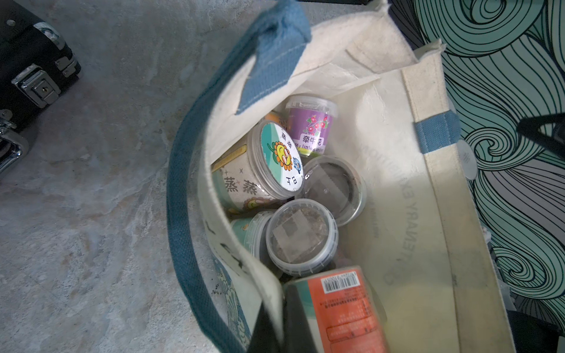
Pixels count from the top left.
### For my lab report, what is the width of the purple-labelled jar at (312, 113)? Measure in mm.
Approximately 55 millimetres.

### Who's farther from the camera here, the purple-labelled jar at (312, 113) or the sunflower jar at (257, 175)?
The purple-labelled jar.

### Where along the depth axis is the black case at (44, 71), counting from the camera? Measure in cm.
Approximately 19.2 centimetres.

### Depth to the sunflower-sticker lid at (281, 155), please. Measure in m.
Approximately 0.220 metres.

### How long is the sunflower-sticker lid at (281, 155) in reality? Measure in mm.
Approximately 75 millimetres.

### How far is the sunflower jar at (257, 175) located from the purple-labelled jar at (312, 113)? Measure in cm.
Approximately 10.4 centimetres.

